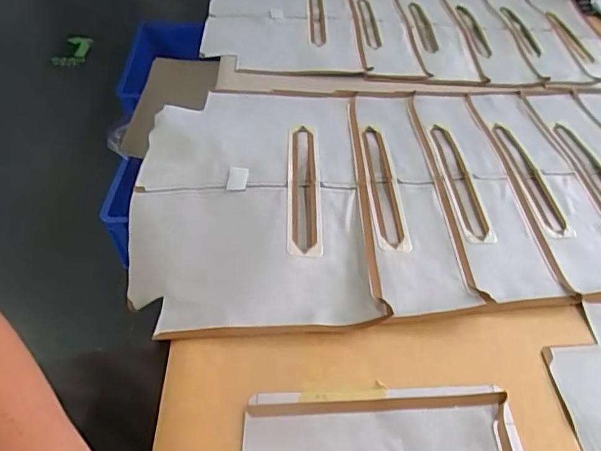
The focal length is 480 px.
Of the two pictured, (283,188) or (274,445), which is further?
(283,188)

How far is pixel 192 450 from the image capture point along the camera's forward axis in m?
0.330

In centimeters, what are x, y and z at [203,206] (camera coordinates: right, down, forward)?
(-9.4, -1.9, 48.4)

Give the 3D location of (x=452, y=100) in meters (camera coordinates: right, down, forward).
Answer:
(0.204, -0.168, 0.628)

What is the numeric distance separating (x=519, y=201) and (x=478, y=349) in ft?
0.636

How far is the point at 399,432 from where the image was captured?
338 mm

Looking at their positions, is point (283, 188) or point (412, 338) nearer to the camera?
point (412, 338)

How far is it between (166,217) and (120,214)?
793 millimetres

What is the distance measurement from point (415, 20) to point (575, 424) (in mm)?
652

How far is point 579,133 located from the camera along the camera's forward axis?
1.919 ft

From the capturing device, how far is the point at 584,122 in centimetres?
60.7

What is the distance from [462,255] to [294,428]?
8.78 inches

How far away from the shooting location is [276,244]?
44.3cm

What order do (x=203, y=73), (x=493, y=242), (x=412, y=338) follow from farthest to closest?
(x=203, y=73) > (x=493, y=242) > (x=412, y=338)

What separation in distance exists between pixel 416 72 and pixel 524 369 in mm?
448

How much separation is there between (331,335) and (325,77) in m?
0.401

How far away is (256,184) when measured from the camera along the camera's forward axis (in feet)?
1.643

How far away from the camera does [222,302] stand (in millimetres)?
403

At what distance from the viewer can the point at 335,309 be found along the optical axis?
0.401 m

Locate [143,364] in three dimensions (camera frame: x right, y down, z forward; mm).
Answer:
(-157, 140, 511)

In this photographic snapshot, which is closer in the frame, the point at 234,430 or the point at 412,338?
the point at 234,430

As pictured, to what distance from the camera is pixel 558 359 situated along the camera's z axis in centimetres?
37.8

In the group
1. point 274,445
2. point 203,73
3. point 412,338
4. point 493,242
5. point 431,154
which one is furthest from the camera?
point 203,73
